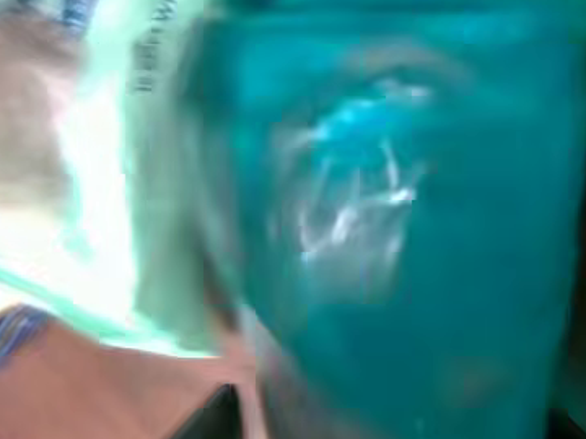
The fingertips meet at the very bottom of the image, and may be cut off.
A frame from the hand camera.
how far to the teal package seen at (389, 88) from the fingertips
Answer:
Around 6.2 centimeters to the teal package seen at (389, 88).
